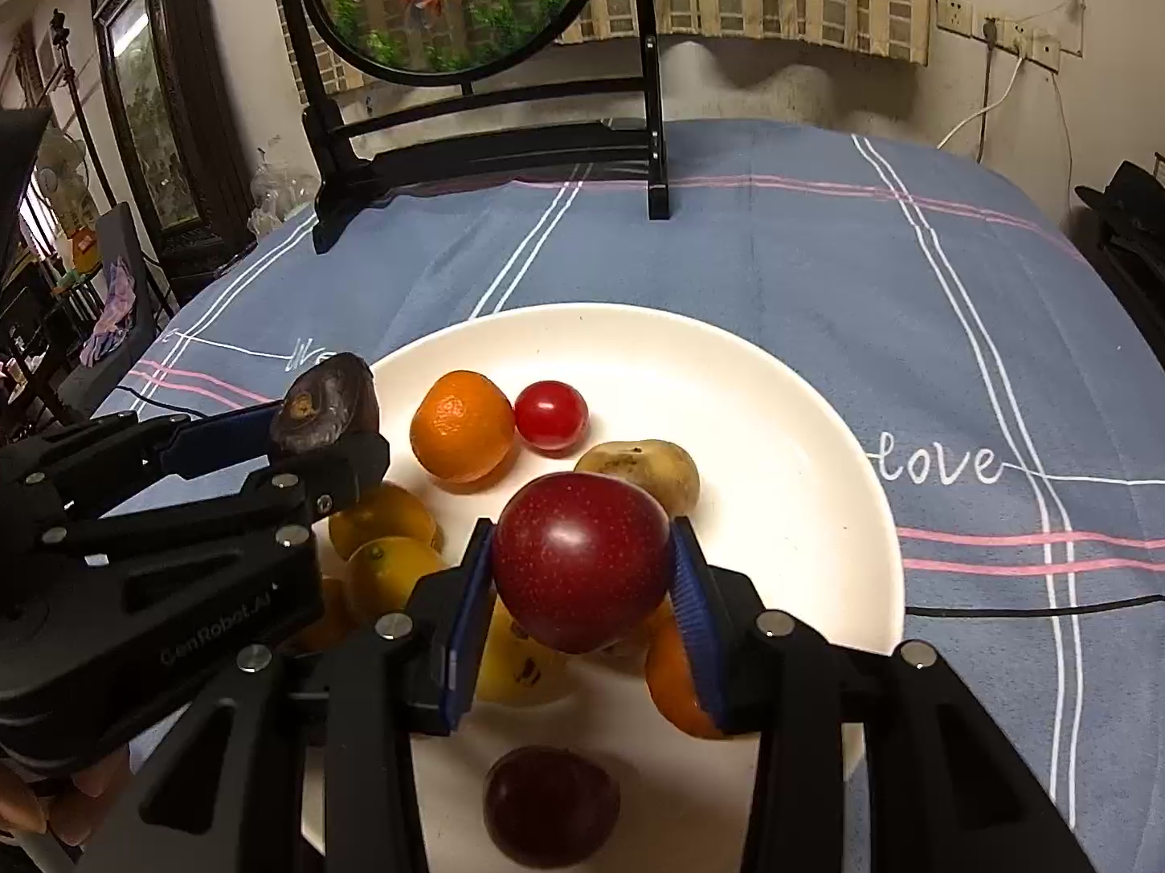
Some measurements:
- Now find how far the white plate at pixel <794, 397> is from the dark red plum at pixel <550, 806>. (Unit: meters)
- Approximately 0.17 meters
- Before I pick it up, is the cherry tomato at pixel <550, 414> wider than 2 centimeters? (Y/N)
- Y
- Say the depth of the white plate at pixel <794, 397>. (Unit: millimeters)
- Approximately 187 millimeters
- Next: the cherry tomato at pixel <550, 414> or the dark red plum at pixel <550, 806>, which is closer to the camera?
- The dark red plum
